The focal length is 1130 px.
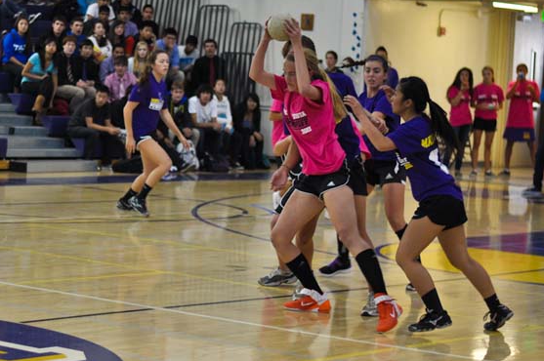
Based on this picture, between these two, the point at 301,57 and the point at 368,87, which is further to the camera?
the point at 368,87

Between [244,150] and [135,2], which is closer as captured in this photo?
[244,150]

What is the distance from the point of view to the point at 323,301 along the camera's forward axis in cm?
761

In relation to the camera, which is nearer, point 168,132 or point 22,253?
point 22,253

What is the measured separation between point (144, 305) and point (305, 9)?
16.4 meters

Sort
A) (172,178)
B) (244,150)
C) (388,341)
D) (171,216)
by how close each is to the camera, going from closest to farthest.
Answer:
1. (388,341)
2. (171,216)
3. (172,178)
4. (244,150)

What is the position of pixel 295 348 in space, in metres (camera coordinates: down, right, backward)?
(0.94, 0.13, -6.34)

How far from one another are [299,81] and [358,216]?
4.41 feet

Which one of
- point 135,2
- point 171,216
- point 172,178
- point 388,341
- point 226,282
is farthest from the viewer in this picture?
point 135,2

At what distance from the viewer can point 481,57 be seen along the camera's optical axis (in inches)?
1025

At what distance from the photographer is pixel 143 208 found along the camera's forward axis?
12678 mm

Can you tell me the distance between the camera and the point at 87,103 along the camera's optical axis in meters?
19.0

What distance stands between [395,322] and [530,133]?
17766mm

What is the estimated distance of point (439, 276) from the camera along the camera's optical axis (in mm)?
9351

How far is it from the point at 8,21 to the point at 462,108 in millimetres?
8996

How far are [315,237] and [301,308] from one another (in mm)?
4122

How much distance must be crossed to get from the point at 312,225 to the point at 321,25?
14820mm

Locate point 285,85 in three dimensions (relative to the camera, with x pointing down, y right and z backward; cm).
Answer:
(-65, 9, -771)

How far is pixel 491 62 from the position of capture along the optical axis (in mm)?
26171

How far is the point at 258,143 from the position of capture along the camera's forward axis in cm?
2197

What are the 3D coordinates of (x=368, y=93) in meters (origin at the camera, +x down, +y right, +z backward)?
(-0.67, 0.74, -8.70)

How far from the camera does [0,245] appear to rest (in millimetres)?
9908

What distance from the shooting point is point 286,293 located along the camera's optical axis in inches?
327
